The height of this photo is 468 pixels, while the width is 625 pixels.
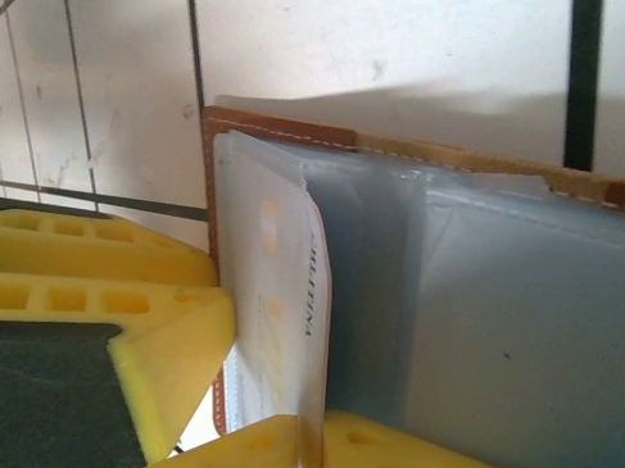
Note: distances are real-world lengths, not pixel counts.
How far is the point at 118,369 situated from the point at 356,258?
1.95 inches

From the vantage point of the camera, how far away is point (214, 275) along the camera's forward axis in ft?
0.468

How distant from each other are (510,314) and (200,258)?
0.309 feet

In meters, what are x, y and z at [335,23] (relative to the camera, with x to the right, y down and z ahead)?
(0.004, -0.040, 0.099)

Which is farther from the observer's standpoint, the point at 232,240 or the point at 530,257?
the point at 232,240

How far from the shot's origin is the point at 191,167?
0.496ft

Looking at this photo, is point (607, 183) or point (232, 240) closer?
point (607, 183)

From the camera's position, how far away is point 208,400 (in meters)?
0.171

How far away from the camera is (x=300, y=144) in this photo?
10.8 centimetres

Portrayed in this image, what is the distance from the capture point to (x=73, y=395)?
91 mm

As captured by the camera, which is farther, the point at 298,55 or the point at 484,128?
the point at 298,55

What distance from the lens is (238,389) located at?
0.131 m

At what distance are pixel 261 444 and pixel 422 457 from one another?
0.078 ft

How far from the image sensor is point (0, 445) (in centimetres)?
8.9

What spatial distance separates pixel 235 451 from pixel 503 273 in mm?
45

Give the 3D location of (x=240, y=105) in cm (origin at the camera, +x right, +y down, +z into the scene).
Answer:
(-1.8, -3.2, 12.7)

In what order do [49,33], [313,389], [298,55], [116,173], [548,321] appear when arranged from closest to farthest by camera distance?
[548,321]
[313,389]
[298,55]
[116,173]
[49,33]

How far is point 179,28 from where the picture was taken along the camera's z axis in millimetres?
143

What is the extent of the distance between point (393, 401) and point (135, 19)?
14.3cm

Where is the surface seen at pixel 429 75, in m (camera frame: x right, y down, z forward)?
(0.019, -0.026, 0.085)

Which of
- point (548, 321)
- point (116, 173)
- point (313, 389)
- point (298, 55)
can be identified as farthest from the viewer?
point (116, 173)

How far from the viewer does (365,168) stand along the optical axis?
0.263 ft

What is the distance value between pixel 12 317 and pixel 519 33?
0.317 feet
